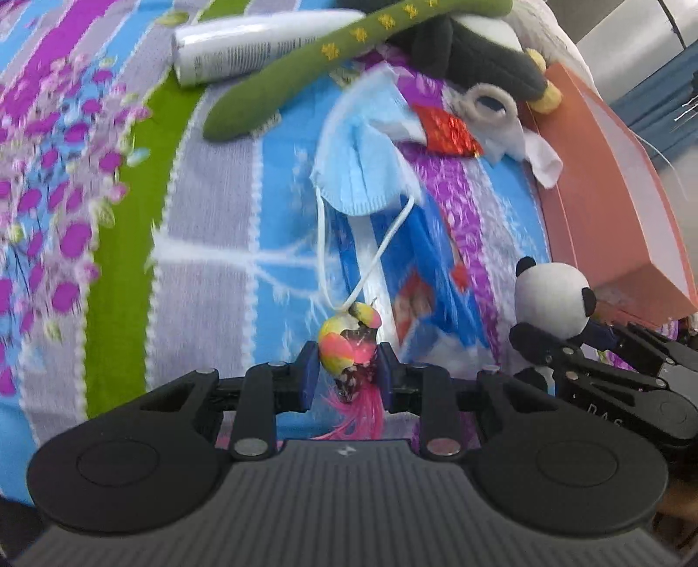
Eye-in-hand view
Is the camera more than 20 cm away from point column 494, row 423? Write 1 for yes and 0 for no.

0

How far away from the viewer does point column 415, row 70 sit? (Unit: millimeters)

Roughly 338 mm.

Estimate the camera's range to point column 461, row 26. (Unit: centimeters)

About 29.0 cm from the camera.

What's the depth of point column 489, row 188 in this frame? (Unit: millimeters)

Estimated at 311 mm.

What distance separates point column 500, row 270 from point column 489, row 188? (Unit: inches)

They're about 3.7 in apart.

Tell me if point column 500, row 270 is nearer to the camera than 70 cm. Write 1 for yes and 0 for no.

1

